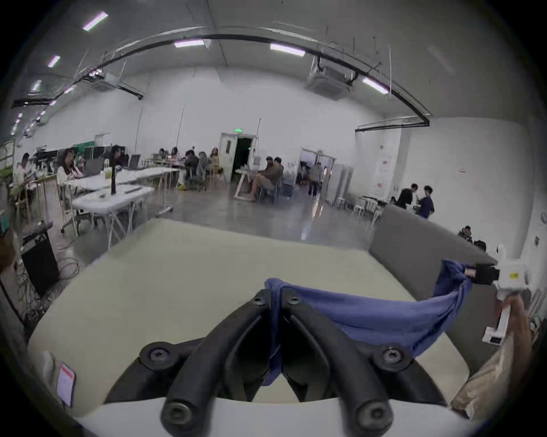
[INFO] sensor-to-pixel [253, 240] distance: 1.21 meters
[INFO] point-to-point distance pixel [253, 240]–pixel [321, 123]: 7.11 meters
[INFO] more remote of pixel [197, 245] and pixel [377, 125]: pixel [377, 125]
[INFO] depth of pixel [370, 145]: 6.80 meters
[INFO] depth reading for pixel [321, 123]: 6.28 meters
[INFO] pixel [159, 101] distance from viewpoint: 4.86 meters
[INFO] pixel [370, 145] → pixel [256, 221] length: 7.48 meters
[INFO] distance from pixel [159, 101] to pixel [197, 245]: 8.25 meters
